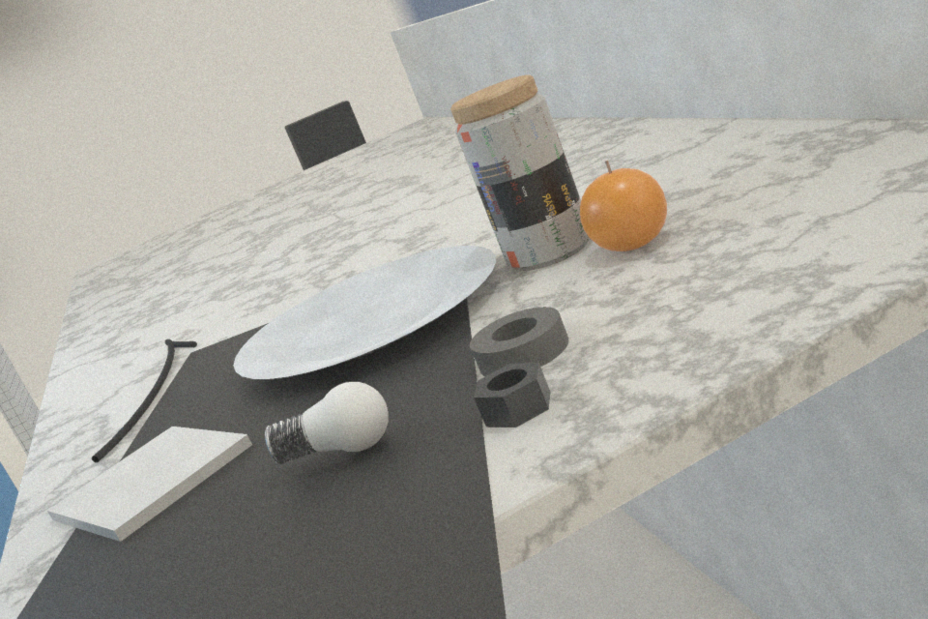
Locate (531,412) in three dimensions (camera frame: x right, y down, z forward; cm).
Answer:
(3.8, 5.8, 54.8)

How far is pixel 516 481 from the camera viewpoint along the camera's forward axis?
19.34 inches

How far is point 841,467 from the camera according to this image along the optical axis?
1.146 metres

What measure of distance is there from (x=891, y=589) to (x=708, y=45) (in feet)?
2.244

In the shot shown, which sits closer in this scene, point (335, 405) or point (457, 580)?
point (457, 580)

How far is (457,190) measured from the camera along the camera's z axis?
1217mm

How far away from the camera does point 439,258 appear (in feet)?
2.916

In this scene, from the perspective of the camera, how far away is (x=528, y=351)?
60.8 centimetres

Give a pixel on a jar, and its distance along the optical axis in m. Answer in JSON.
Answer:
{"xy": [521, 173], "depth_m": 0.764}

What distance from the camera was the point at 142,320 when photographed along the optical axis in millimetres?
1206

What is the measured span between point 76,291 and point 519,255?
1087 millimetres

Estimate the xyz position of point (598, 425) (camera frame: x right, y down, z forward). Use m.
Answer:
(0.071, 0.061, 0.513)

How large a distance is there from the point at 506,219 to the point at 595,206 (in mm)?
86

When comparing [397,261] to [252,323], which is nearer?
[397,261]

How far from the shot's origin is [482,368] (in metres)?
0.628

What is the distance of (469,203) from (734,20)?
0.350 meters

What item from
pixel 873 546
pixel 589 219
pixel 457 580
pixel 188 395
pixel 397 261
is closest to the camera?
pixel 457 580

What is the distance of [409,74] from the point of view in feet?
6.590
